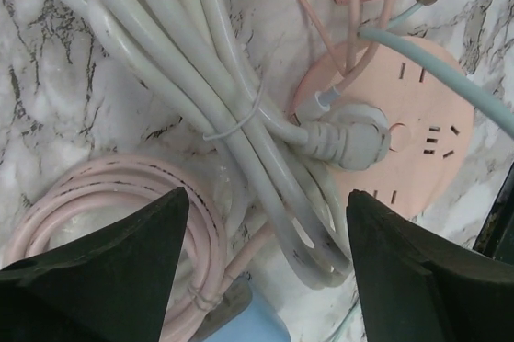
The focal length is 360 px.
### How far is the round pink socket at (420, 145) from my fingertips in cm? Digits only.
9.3

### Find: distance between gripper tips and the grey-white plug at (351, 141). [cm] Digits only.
4.1

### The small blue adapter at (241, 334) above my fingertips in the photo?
no

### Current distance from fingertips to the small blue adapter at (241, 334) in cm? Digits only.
8.7

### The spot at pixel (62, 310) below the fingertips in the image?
yes

